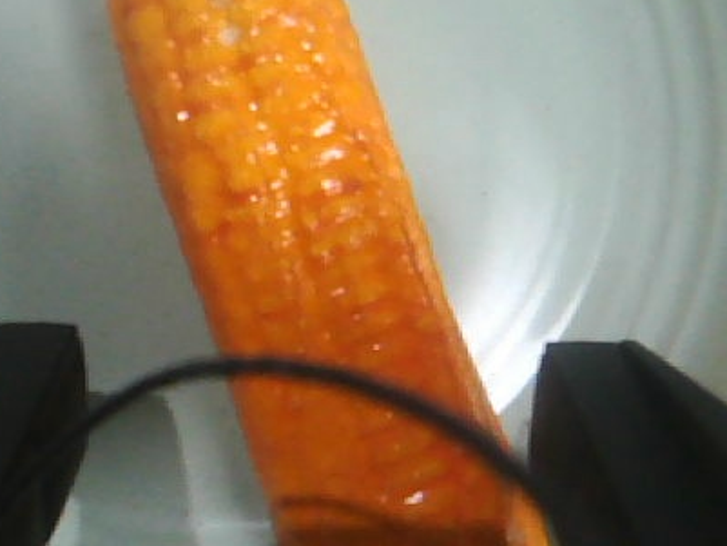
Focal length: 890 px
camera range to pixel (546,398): 11 cm
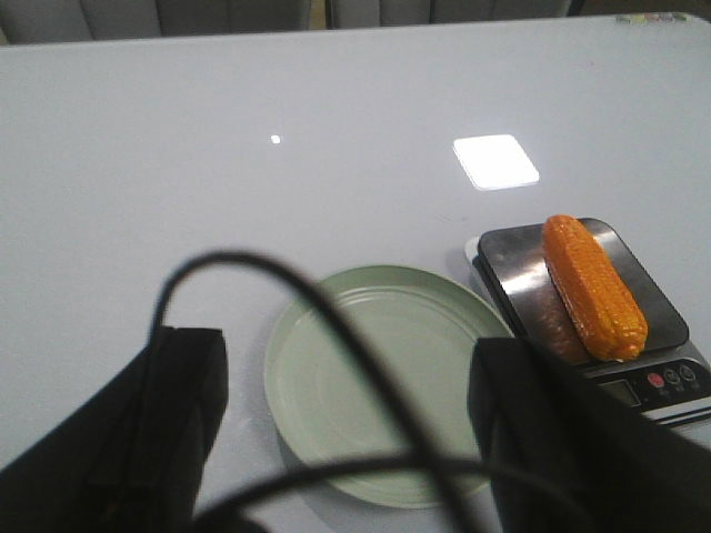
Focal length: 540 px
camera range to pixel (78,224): 51 cm
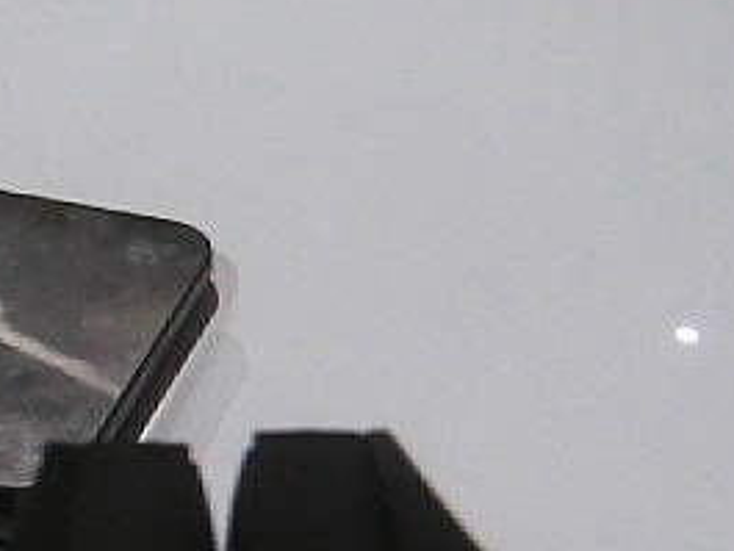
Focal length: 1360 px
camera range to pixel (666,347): 51 cm
